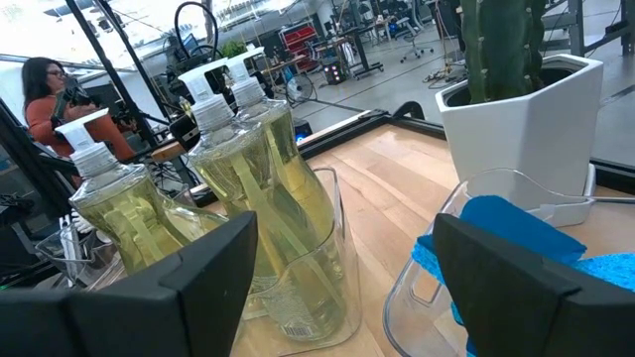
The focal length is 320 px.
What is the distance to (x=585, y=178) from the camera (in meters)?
0.298

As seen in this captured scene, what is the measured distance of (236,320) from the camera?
0.285ft

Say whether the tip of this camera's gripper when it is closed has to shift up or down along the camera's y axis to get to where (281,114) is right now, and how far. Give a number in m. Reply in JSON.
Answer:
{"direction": "up", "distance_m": 0.071}

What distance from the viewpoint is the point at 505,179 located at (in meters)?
0.309

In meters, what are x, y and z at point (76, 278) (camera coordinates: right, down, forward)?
(-0.441, 0.182, 0.588)

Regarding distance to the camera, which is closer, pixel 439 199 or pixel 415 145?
pixel 439 199

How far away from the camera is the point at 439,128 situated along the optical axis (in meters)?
0.554

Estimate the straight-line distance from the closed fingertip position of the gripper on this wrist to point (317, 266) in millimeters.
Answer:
144

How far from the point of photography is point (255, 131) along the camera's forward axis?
236mm

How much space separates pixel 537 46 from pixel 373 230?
240 mm

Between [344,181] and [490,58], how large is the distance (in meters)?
0.288

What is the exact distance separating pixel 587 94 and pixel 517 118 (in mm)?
58

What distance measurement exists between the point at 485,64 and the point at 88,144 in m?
0.338

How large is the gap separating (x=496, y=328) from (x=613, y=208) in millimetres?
309

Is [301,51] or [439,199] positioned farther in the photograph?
[301,51]

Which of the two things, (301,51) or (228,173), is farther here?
(301,51)

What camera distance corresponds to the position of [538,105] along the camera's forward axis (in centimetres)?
25.6

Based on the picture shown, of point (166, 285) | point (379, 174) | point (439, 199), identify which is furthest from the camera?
point (379, 174)

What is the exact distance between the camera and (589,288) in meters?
0.061

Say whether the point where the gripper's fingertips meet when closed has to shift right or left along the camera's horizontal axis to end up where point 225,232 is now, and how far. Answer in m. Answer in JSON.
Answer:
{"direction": "left", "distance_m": 0.035}

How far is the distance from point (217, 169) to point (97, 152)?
0.105 m

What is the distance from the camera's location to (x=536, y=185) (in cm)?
29.6

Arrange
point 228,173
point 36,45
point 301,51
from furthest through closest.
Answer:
1. point 301,51
2. point 36,45
3. point 228,173

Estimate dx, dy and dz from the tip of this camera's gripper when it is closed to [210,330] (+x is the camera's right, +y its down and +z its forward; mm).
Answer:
(-34, 15, -38)

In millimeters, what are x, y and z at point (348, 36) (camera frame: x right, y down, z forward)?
(434, -1964, 4447)

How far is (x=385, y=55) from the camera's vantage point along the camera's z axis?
16.414ft

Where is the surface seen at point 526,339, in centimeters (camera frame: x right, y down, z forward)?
(4.4, 3.4, 6.7)
